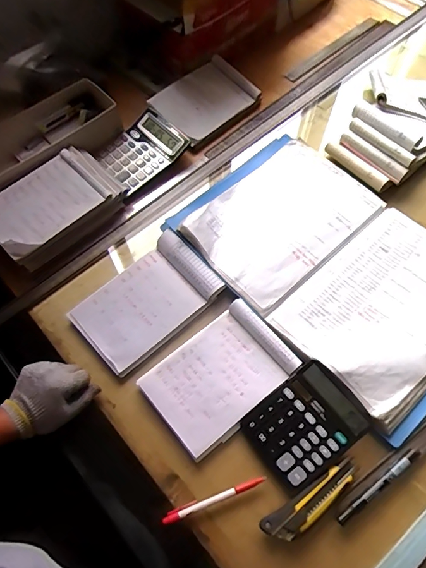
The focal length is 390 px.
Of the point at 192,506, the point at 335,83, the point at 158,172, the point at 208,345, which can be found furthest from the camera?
the point at 335,83

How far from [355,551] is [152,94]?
840mm

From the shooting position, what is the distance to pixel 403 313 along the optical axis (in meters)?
0.591

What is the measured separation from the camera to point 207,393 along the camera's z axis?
0.557 metres

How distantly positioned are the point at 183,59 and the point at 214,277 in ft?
1.596

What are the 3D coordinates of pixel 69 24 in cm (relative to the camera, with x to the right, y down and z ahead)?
(-27.7, -49.9, 77.4)

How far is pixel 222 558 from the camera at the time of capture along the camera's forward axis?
0.490 metres

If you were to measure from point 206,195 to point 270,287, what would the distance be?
22.2cm

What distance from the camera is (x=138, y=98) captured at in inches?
30.70

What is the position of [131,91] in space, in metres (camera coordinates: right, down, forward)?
(-0.160, -0.373, 0.779)

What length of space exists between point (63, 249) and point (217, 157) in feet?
1.118

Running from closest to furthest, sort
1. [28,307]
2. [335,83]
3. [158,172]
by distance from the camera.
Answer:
1. [28,307]
2. [158,172]
3. [335,83]

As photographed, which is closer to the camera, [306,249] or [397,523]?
[397,523]

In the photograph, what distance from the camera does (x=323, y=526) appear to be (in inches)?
19.11

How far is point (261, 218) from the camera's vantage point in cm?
67.8

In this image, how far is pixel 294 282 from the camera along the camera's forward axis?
622 mm

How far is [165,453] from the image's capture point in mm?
538

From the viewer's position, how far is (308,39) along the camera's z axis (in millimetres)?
934

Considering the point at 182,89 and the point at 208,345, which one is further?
the point at 182,89

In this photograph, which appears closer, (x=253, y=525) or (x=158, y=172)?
(x=253, y=525)

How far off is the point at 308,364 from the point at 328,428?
3.44 inches

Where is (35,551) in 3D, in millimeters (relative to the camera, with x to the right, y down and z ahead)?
(-218, 329, 459)

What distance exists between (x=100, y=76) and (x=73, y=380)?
2.037ft
